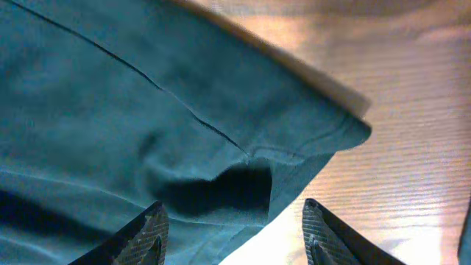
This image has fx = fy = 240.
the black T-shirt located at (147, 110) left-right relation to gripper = left
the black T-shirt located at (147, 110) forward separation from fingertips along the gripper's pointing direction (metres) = 0.073
